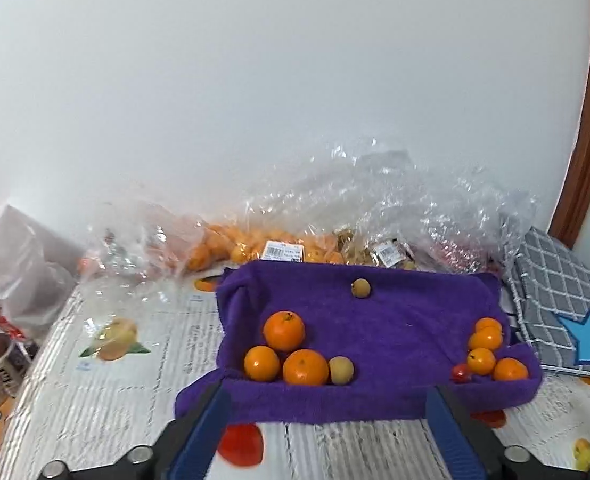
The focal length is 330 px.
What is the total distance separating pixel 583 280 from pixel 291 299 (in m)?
0.529

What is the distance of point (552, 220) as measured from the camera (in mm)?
615

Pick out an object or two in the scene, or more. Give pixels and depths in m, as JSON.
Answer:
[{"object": "purple towel-lined tray", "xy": [387, 327], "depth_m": 0.368}, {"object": "table", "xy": [313, 466], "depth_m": 0.214}]

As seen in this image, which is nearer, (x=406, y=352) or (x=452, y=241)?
(x=406, y=352)

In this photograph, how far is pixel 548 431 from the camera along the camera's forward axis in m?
0.219

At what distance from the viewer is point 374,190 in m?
0.520

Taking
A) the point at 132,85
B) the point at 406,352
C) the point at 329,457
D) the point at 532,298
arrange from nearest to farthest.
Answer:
the point at 329,457
the point at 406,352
the point at 532,298
the point at 132,85

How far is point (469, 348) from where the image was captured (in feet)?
1.087

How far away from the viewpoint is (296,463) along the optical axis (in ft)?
0.709

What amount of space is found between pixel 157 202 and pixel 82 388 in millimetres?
346

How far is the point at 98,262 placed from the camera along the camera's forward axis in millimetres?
352

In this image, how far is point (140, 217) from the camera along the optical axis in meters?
0.413

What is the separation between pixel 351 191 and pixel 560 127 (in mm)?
510

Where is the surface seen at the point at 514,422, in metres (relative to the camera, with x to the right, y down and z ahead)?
(0.224, 0.177, 0.240)

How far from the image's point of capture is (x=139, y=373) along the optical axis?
29.1 cm

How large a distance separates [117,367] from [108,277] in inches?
4.44

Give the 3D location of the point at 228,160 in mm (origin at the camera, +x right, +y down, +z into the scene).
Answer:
(-109, -132, 522)

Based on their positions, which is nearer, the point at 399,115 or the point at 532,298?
the point at 532,298
